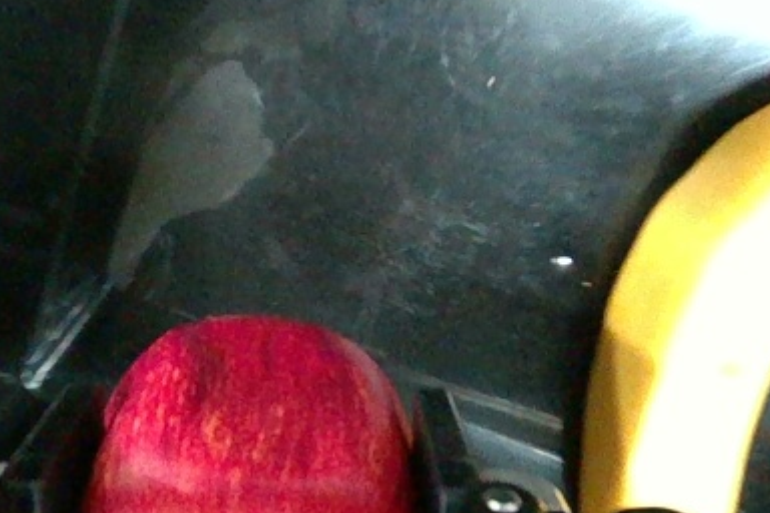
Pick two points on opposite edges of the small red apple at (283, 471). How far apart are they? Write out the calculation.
True size ≈ 5.5 cm
Edge pixels: (93, 471), (412, 471)
Apparent size = 412 − 93 = 319 px
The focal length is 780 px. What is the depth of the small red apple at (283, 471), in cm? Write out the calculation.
Distance = focal length × true size / apparent size = 780 × 5.5 / 319 = 13.4 cm
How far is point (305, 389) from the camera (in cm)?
14.2
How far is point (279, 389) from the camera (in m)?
0.140
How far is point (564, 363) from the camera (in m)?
0.242
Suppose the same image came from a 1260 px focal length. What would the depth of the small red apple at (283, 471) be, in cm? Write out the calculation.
Distance = focal length × true size / apparent size = 1260 × 5.5 / 319 = 21.7 cm
